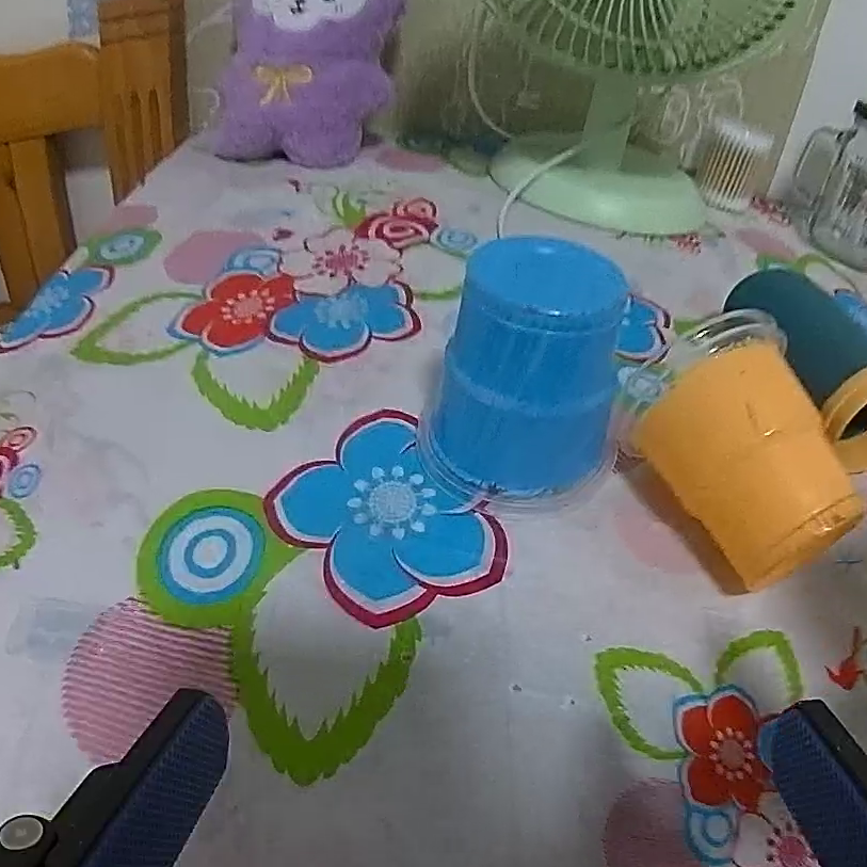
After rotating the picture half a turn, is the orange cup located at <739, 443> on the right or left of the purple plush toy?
left
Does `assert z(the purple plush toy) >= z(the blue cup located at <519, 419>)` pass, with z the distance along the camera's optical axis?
yes
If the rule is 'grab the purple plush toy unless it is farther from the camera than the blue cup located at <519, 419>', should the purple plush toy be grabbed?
no
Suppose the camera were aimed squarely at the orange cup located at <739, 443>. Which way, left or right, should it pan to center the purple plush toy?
left
